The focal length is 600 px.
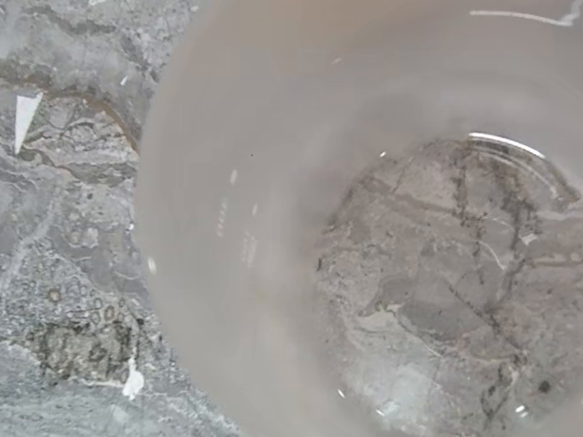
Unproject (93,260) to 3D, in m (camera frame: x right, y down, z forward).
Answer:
(-0.060, 0.014, 0.197)

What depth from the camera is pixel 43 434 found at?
0.19 metres

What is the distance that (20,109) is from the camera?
8.72 inches

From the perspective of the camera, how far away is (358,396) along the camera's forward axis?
0.15 meters

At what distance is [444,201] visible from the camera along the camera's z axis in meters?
0.16

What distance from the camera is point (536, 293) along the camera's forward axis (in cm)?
14.6

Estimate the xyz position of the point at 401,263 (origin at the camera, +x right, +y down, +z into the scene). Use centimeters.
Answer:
(3.0, 1.2, 16.0)

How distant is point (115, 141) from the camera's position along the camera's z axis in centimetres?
20.5

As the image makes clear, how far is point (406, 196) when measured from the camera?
0.16 metres

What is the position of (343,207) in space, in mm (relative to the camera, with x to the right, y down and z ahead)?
(15, -2, 169)

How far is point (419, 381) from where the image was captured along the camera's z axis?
0.15 meters

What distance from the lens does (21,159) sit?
216mm
